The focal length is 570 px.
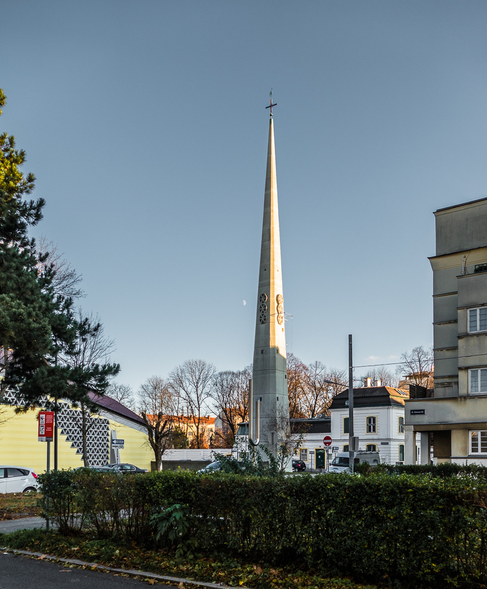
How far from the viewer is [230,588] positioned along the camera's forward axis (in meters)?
7.88

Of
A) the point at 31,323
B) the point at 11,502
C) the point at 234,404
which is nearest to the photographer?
the point at 31,323

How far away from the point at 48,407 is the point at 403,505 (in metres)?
13.4

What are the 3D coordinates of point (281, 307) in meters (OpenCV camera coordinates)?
(3.21, 1.08, 48.62)

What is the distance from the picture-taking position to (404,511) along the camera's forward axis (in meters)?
7.64

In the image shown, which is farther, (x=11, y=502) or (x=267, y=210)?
(x=267, y=210)

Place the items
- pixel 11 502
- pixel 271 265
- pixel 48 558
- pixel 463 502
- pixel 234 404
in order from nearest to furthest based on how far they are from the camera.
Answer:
pixel 463 502
pixel 48 558
pixel 11 502
pixel 271 265
pixel 234 404

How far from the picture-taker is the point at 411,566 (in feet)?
24.6

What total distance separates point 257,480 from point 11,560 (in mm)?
4767

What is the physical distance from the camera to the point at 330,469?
40594 mm

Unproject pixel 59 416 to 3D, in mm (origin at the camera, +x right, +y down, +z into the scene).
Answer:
(-11943, 7944, 37281)

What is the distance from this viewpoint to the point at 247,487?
905 cm

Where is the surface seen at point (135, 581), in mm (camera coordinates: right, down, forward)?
(-1619, 4287, 8594)

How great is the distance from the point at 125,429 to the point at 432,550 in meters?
39.5

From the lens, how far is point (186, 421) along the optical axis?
72.7 metres

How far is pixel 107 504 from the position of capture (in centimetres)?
1063

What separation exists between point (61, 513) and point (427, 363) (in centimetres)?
6302

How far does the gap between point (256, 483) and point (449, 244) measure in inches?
1156

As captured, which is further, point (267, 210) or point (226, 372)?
point (226, 372)

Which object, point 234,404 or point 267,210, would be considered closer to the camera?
point 267,210

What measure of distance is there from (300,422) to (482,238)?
36.3 metres

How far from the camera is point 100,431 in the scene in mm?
41781

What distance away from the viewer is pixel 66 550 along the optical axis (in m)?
10.4
